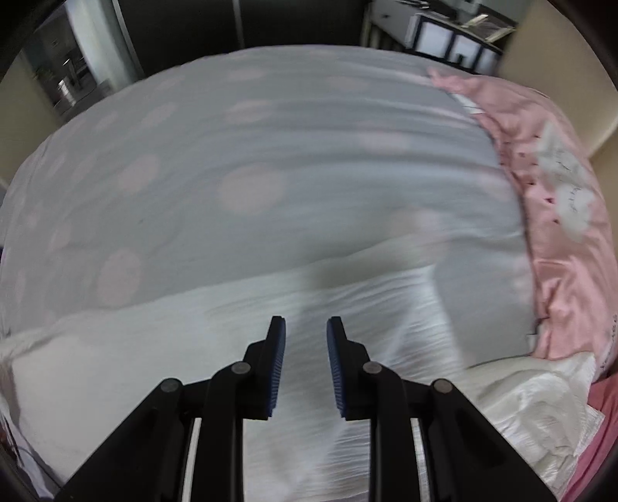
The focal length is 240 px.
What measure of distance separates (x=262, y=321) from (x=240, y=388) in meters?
0.132

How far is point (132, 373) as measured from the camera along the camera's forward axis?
0.167 m

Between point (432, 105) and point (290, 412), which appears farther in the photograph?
point (432, 105)

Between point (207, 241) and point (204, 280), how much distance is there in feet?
0.124

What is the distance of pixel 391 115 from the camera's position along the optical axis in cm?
29.9

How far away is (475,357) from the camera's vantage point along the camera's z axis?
191 millimetres

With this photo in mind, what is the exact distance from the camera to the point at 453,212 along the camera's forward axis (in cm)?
24.6

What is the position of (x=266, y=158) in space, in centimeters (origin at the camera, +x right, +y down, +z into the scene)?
(-4.5, -11.5, 25.5)

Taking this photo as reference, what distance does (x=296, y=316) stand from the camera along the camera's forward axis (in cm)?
20.3

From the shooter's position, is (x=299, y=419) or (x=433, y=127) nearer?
(x=299, y=419)

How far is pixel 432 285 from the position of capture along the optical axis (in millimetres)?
217

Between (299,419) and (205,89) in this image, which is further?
(205,89)

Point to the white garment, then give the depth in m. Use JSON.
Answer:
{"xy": [162, 340], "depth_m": 0.184}

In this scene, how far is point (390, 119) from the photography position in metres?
0.295

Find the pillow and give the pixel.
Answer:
(556, 216)

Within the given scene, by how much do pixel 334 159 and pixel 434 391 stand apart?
0.254 m

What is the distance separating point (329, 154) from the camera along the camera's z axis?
0.856 ft

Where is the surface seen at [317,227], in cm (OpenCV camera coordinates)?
(1.1, -3.0, 23.0)

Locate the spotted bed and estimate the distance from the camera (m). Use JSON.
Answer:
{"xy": [251, 154], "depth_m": 0.256}

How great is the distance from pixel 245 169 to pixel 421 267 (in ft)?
0.708
